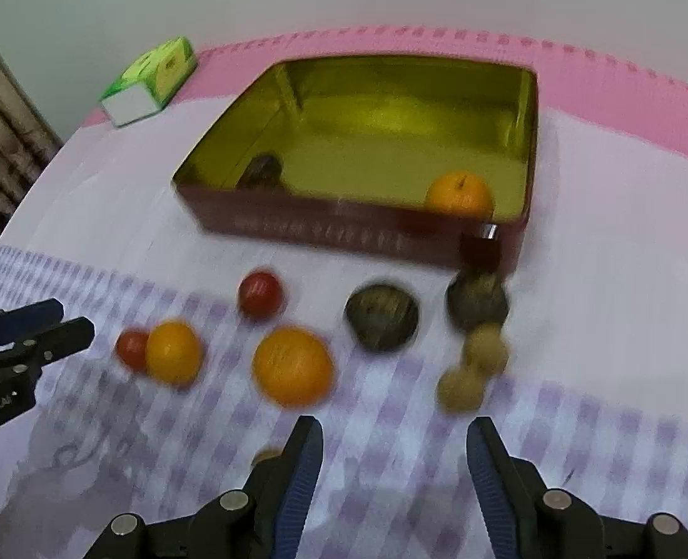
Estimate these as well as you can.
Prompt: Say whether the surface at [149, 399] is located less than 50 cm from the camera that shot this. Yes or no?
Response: yes

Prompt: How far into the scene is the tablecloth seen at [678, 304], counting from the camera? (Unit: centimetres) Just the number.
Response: 17.1

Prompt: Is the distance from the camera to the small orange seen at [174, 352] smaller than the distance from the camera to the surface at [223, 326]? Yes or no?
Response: yes

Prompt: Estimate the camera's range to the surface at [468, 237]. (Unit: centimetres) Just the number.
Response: 18.8

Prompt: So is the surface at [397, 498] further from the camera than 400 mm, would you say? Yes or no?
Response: no

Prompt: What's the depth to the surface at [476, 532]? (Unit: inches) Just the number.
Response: 5.5

